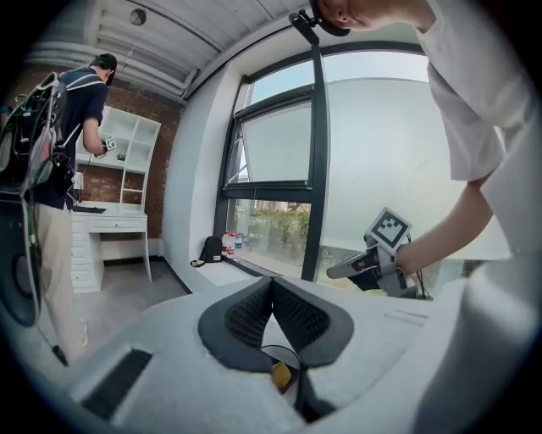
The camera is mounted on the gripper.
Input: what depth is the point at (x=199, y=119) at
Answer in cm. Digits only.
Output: 106.2
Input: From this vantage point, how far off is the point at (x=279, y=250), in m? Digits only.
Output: 0.949
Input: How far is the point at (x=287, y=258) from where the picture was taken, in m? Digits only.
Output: 0.907
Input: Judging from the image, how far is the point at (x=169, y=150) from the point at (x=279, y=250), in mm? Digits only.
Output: 2098
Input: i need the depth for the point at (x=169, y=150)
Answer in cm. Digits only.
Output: 152.5
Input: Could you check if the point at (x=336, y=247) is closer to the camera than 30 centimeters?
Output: no
